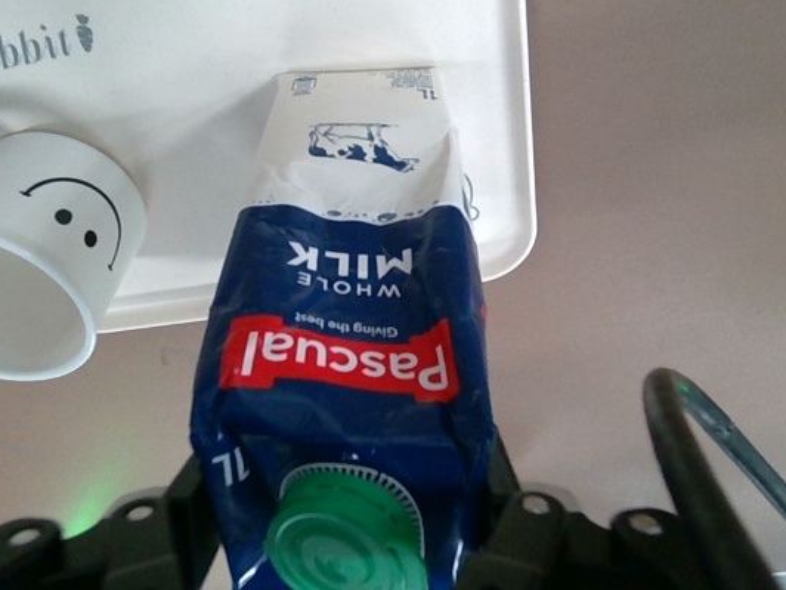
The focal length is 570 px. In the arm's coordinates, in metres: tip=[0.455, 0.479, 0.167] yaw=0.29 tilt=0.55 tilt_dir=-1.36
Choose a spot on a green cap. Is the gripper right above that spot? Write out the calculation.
Green cap: pixel (343, 534)
Spot straight below the gripper: (380, 153)
Offset right in the picture ≈ 0.002 m
Offset up in the picture ≈ 0.025 m, ignoring height (the point only appears below the landing spot because of the viewpoint)
Picture right, in the arm's axes = (cos(yaw), sin(yaw)) = (cos(0.29), sin(0.29)) = (0.958, 0.286)
Picture up, in the arm's axes = (-sin(yaw), cos(yaw)) = (-0.286, 0.958)
Move = offset right × picture right + offset up × picture up = 0.002 × (0.958, 0.286) + 0.025 × (-0.286, 0.958) = (-0.005, 0.025) m
Goal = tip + move = (0.455, 0.479) + (-0.005, 0.025) = (0.450, 0.504) m
Length of the move = √((-0.005)² + 0.025²) = 0.025 m
Lined up (within 0.02 m)? 0.025 ≥ 0.02, so no
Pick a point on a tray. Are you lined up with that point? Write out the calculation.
Tray: pixel (132, 28)
Spot straight below the gripper: (380, 153)
Offset right in the picture ≈ -0.108 m
Offset up in the picture ≈ 0.067 m
Picture right, in the arm's axes = (cos(yaw), sin(yaw)) = (cos(0.29), sin(0.29)) = (0.958, 0.286)
Picture up, in the arm's axes = (-sin(yaw), cos(yaw)) = (-0.286, 0.958)
Move = offset right × picture right + offset up × picture up = -0.108 × (0.958, 0.286) + 0.067 × (-0.286, 0.958) = (-0.123, 0.033) m
Goal = tip + move = (0.455, 0.479) + (-0.123, 0.033) = (0.332, 0.512) m
Length of the move = √((-0.123)² + 0.033²) = 0.127 m
Lined up (within 0.02 m)? 0.127 ≥ 0.02, so no
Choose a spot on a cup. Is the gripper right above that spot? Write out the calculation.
Cup: pixel (27, 241)
Spot straight below the gripper: (380, 153)
Offset right in the picture ≈ -0.140 m
Offset up in the picture ≈ 0.005 m, ignoring height (the point only appears below the landing spot because of the viewpoint)
Picture right, in the arm's axes = (cos(yaw), sin(yaw)) = (cos(0.29), sin(0.29)) = (0.958, 0.286)
Picture up, in the arm's axes = (-sin(yaw), cos(yaw)) = (-0.286, 0.958)
Move = offset right × picture right + offset up × picture up = -0.140 × (0.958, 0.286) + 0.005 × (-0.286, 0.958) = (-0.136, -0.035) m
Goal = tip + move = (0.455, 0.479) + (-0.136, -0.035) = (0.319, 0.444) m
Length of the move = √((-0.136)² + (-0.035)²) = 0.140 m
Lined up (within 0.02 m)? 0.140 ≥ 0.02, so no
